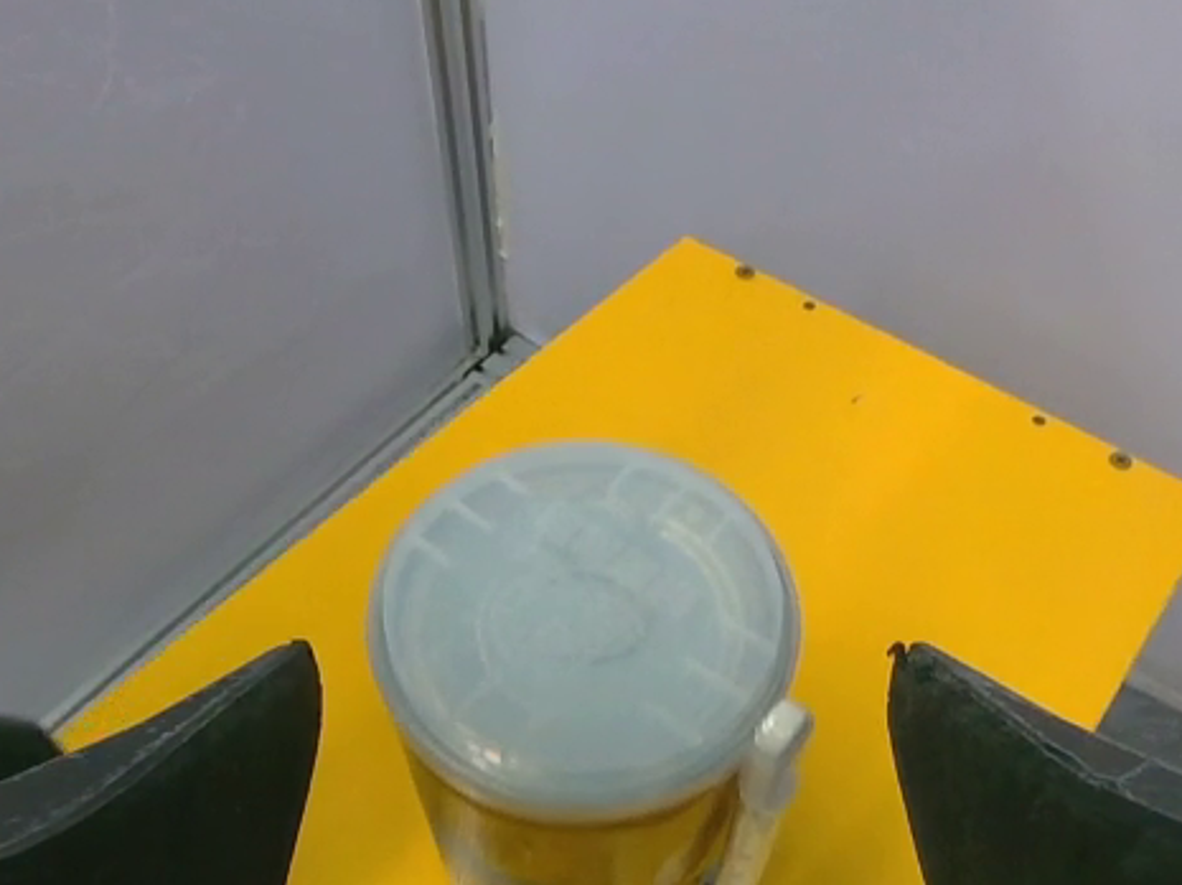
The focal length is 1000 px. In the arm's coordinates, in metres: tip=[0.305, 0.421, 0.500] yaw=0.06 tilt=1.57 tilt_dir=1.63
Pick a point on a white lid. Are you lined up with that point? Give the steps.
White lid: at (588, 616)
Going straight down, the gripper lands at: (600, 674)
Gap right in the image ≈ -0.002 m
Gap up in the image ≈ 0.006 m
Image right, in the arm's axes = (cos(yaw), sin(yaw)) = (cos(0.06), sin(0.06)) = (0.998, 0.060)
Image up, in the arm's axes = (-sin(yaw), cos(yaw)) = (-0.060, 0.998)
Move = gap right · image right + gap up · image up = -0.002 · (0.998, 0.060) + 0.006 · (-0.060, 0.998) = (-0.002, 0.006) m
Target = tip + move = (0.305, 0.421) + (-0.002, 0.006) = (0.303, 0.427) m
Distance to move = √((-0.002)² + 0.006²) = 0.006 m
Lined up (within 0.02 m)? 0.006 < 0.02, so yes
